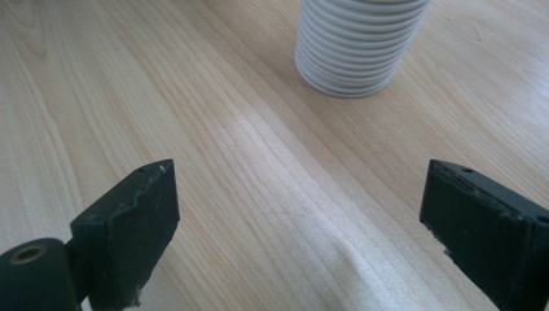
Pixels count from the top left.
Find the real distance, not the image one, between the table seen at (x=193, y=130) and the point at (x=171, y=254). [cm] Answer: 7.6 centimeters.
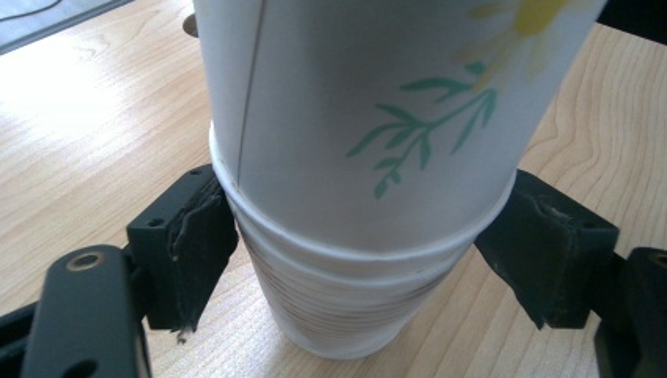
Find the real distance, not the image one, between the white paper cup seen at (x=376, y=118) and the point at (x=519, y=93). [cm] Answer: 1.9 centimeters.
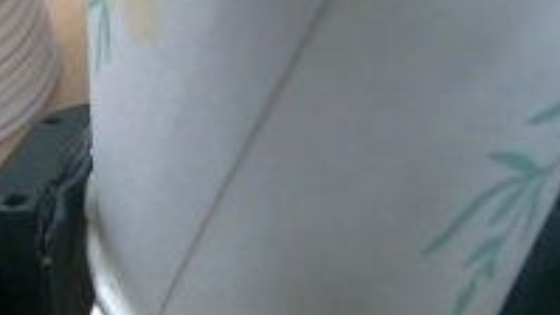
Find the real distance, not the image one, between the point at (x=175, y=127) and the flowered paper cup seen at (x=319, y=130). [cm] Answer: 1.5 centimeters.
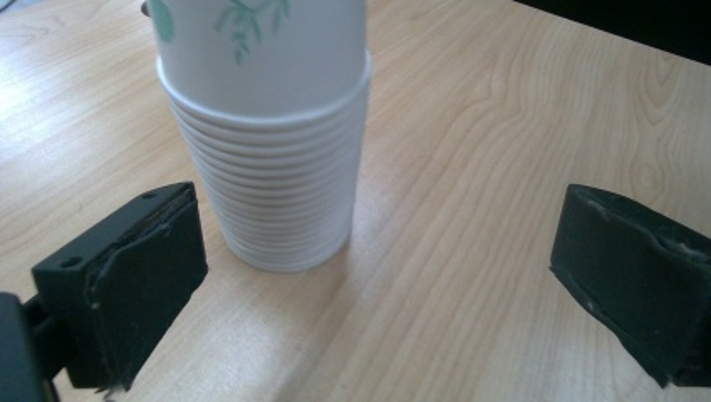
Find the real distance, not the image one, between the point at (x=396, y=151) and the point at (x=205, y=52). [cm] Answer: 16.3 centimeters.
